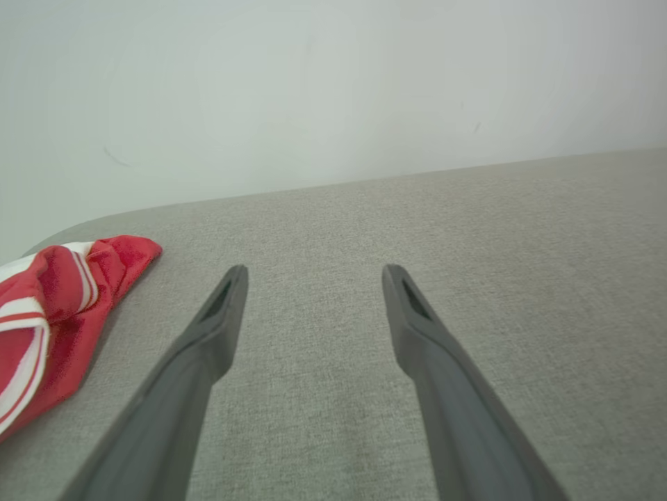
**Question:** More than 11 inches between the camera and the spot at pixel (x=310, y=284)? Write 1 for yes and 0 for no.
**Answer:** 0

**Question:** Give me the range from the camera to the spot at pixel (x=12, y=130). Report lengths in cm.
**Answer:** Its depth is about 42.7 centimetres.

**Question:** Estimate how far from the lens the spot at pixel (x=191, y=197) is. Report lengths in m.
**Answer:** About 0.523 metres from the camera.

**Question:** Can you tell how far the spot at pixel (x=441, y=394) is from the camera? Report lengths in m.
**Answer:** 0.066 metres.

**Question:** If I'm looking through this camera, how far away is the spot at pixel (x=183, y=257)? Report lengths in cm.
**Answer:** It's 26.9 centimetres away.

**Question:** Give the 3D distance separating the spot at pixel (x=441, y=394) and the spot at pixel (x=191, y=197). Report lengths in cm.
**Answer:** 53.1 centimetres or so.

